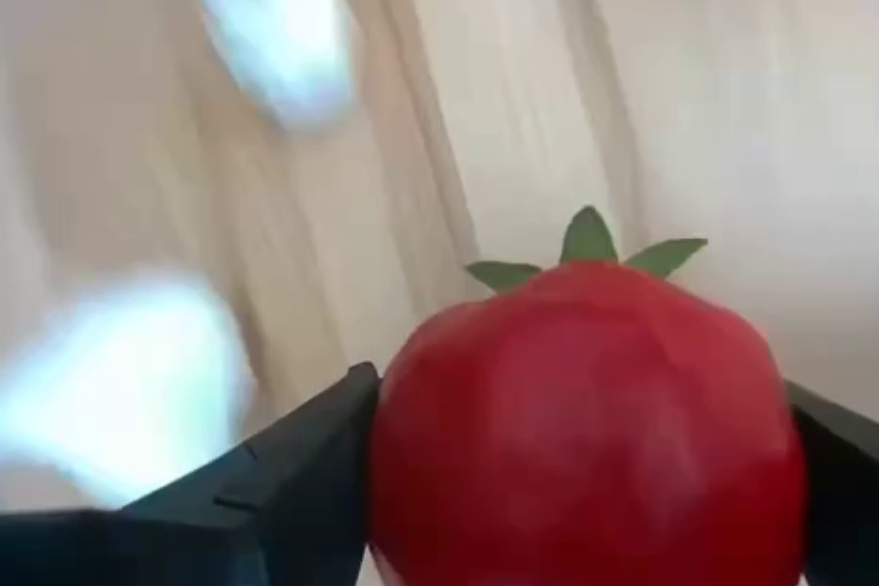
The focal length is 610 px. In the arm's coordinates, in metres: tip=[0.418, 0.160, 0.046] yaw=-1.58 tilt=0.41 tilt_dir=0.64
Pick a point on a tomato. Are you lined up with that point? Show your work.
Tomato: at (588, 446)
Going straight down, the gripper lands at: (590, 399)
Gap right in the image ≈ 0.006 m
Gap up in the image ≈ 0.002 m
Image right, in the arm's axes = (cos(yaw), sin(yaw)) = (cos(-1.58), sin(-1.58)) = (-0.009, -1.000)
Image up, in the arm's axes = (-sin(yaw), cos(yaw)) = (1.000, -0.009)
Move = gap right × image right + gap up × image up = 0.006 × (-0.009, -1.000) + 0.002 × (1.000, -0.009) = (0.002, -0.006) m
Goal = tip + move = (0.418, 0.160) + (0.002, -0.006) = (0.420, 0.154) m
Distance to move = √(0.002² + (-0.006)²) = 0.006 m
Lined up (within 0.02 m)? 0.006 < 0.02, so yes
